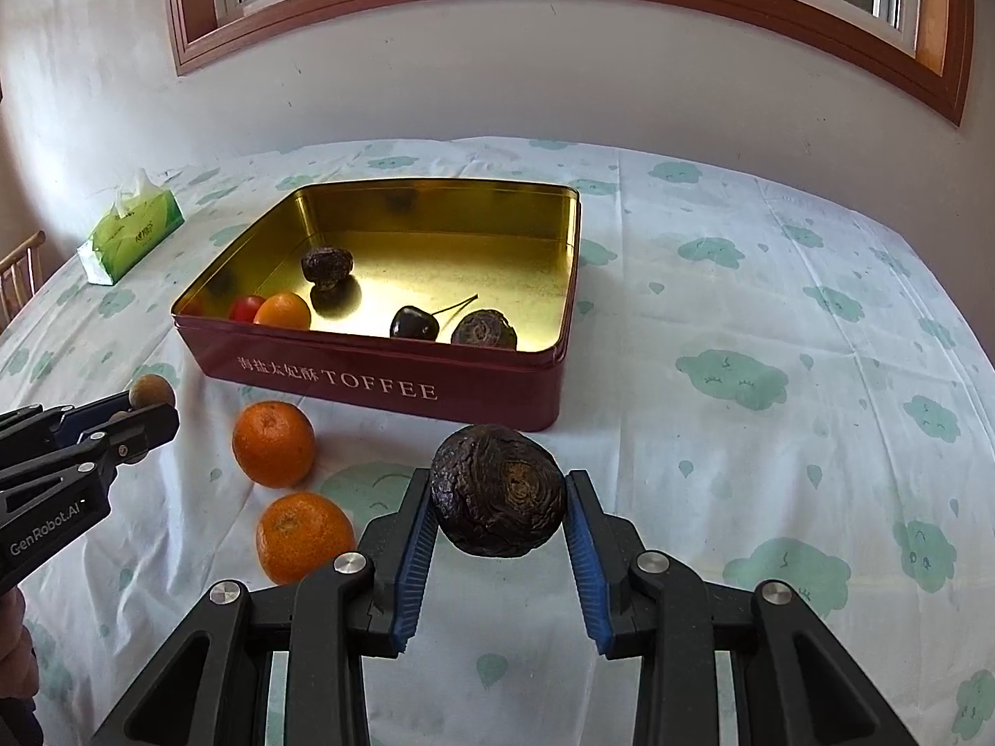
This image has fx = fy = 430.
A gripper closing on the wrinkled dark brown fruit seen at (500, 498) needs an opening of about thirty-five millimetres.
The camera sees the green tissue pack at a depth of three hundred fifty-eight millimetres.
Of the wrinkled dark brown fruit seen at (500, 498) and the dark round fruit seen at (485, 326), the one with the larger depth is the dark round fruit.
